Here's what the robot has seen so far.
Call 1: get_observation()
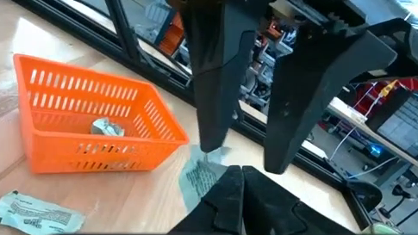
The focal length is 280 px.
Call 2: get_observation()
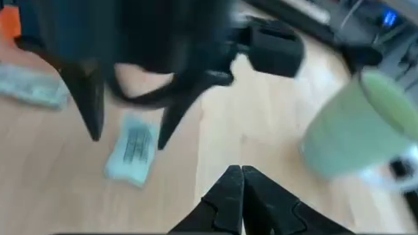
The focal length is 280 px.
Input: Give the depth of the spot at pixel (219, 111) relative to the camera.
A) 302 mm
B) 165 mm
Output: A
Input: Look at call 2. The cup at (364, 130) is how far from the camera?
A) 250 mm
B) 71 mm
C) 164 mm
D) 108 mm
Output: A
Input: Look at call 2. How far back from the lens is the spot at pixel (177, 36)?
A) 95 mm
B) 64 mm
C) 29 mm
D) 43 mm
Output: A
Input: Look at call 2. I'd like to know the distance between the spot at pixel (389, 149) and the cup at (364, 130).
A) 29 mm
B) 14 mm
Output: A
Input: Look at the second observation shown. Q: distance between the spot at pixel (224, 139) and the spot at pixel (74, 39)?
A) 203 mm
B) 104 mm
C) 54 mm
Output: A
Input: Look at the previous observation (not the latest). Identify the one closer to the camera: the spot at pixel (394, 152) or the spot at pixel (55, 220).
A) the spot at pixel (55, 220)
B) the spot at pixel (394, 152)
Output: A
